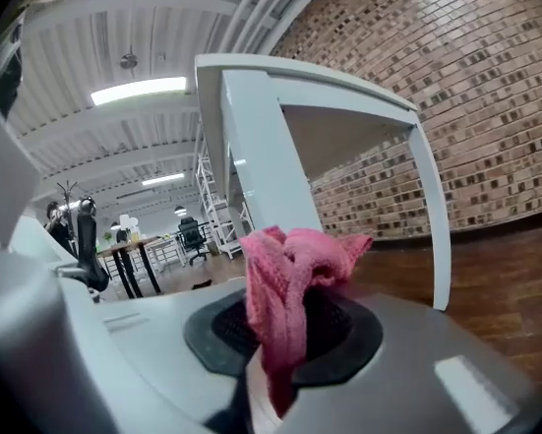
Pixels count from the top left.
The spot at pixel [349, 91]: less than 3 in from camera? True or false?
False.
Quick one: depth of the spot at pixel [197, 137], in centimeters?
285.9 cm.
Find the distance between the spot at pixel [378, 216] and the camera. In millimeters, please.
927 mm.
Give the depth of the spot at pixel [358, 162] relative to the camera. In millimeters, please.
928 mm.
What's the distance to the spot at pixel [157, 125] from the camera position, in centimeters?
239.5 cm.
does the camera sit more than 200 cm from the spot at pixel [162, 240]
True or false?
True.
